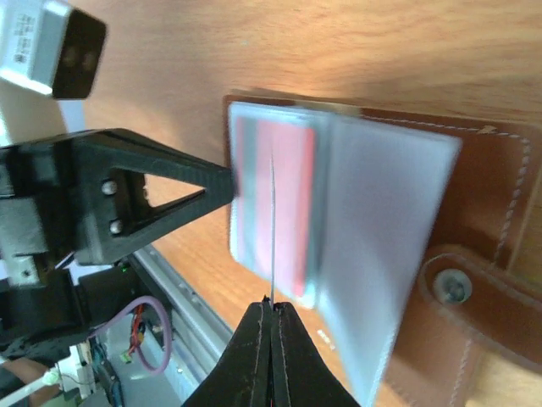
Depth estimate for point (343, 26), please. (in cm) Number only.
13.0
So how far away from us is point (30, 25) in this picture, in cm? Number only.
14.5
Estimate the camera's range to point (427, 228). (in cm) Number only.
9.4
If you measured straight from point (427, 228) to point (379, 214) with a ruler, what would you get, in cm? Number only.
1.9
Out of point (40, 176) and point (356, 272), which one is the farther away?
point (40, 176)
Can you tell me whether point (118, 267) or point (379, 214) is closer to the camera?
point (379, 214)
